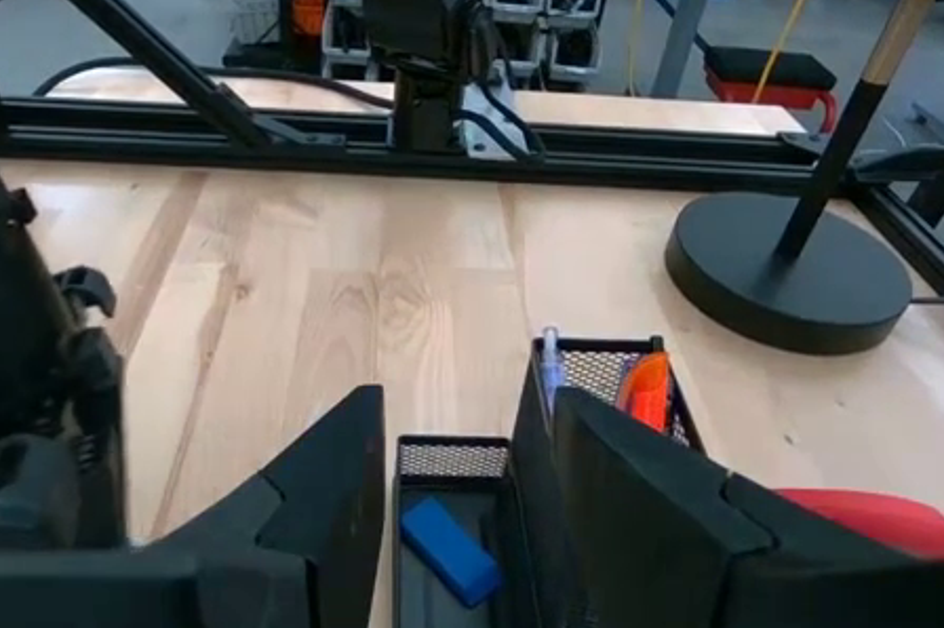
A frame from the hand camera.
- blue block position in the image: (449, 548)
